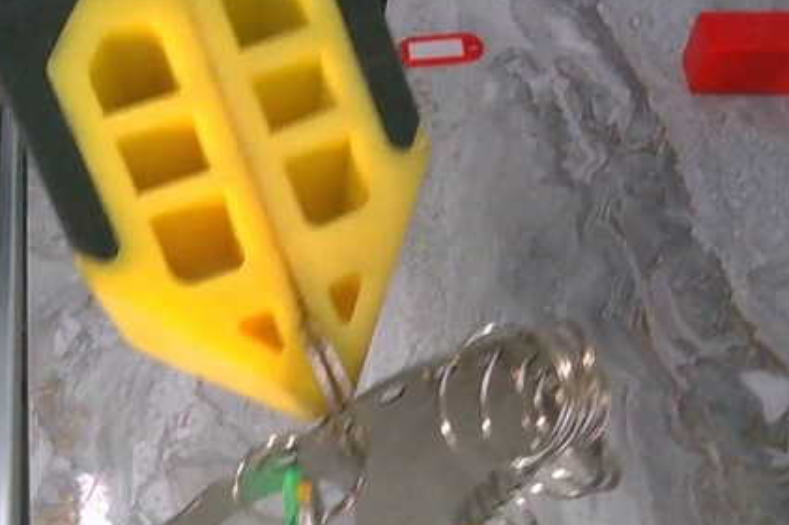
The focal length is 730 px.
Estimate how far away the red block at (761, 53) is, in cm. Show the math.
True size ≈ 4.0 cm
Opposite edges: (761, 12), (761, 94)
Size in pixels = 94 - 12 = 82 px
Depth = focal length · true size / size in pixels = 730 · 4.0 / 82 = 35.6 cm
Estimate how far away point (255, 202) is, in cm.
9.7
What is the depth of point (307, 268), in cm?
9.8
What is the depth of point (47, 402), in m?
0.31
